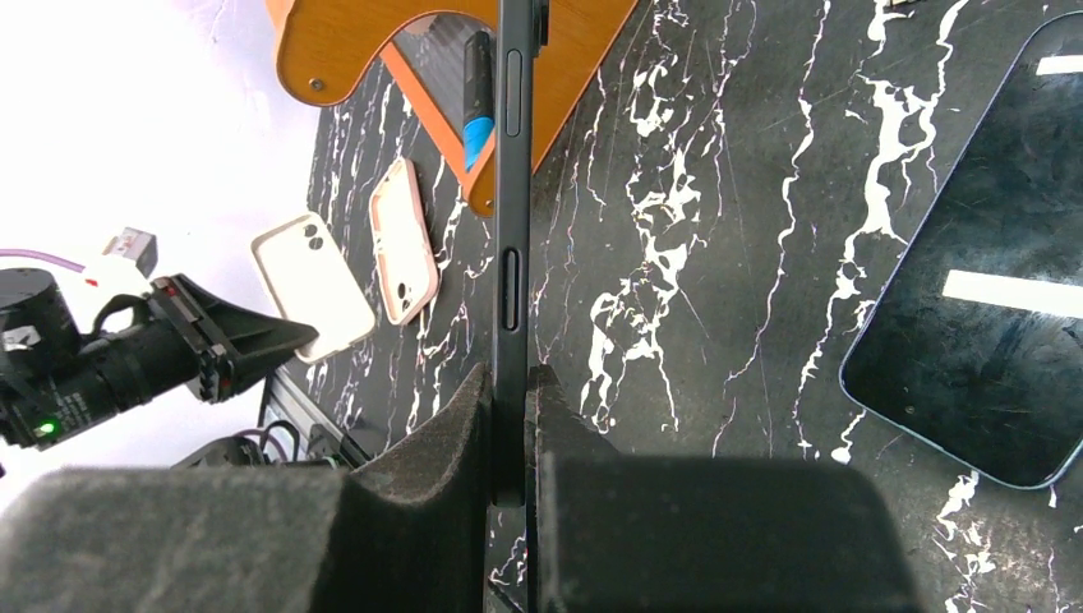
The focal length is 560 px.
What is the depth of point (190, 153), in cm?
67.6
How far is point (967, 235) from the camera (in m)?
0.193
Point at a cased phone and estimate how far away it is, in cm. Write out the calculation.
Location: (309, 284)
Opposite edges: (276, 305), (349, 268)
Apparent span = sqrt((349 - 276)^2 + (305 - 268)^2) = 82 px
Physical span: about 7.4 cm
Distance from the camera = focal length * physical span / apparent span = 560 * 7.4 / 82 = 50.5 cm
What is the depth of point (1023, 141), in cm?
18.4
